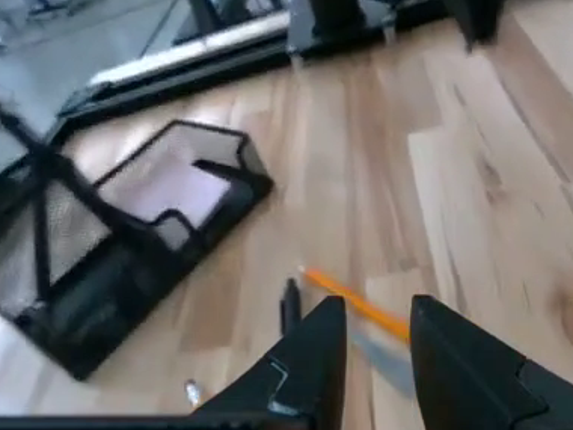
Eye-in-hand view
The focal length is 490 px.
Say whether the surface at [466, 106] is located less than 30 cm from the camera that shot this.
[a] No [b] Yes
a

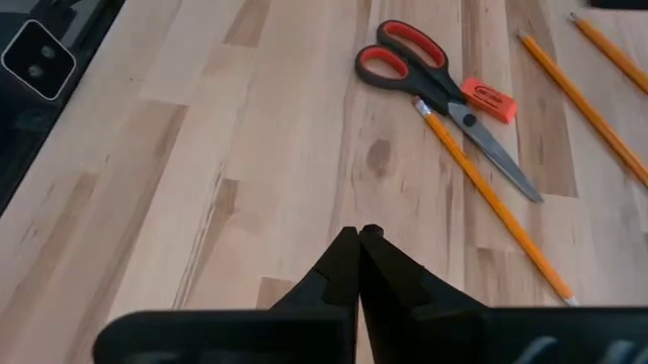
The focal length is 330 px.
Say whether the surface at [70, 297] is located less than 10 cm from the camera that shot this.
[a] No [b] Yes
a

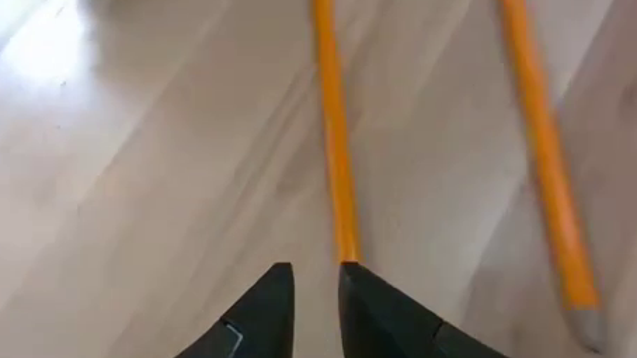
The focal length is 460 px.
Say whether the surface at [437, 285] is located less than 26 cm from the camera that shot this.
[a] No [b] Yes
b

